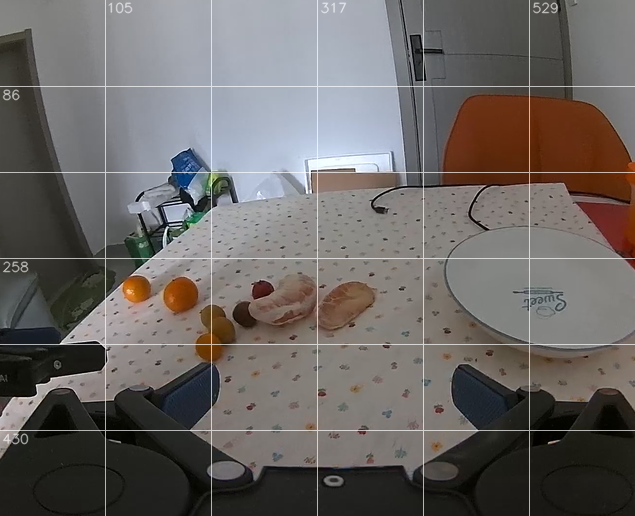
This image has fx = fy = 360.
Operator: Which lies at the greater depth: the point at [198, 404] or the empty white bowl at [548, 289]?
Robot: The empty white bowl at [548, 289].
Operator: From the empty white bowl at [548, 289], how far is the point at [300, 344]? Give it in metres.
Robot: 0.255 meters.
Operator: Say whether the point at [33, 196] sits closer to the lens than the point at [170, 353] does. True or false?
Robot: False.
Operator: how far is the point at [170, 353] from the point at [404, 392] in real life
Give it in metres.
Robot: 0.238 meters.
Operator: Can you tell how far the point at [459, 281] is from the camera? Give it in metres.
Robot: 0.319 meters.
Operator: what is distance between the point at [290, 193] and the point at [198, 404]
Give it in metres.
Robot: 1.781 meters.
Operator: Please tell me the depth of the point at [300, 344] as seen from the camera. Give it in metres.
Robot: 0.327 meters.
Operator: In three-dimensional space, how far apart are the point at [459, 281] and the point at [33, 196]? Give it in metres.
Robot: 2.809 meters.
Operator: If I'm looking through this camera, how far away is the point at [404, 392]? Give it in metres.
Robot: 0.256 meters.
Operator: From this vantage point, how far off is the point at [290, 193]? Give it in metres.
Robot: 1.849 meters.
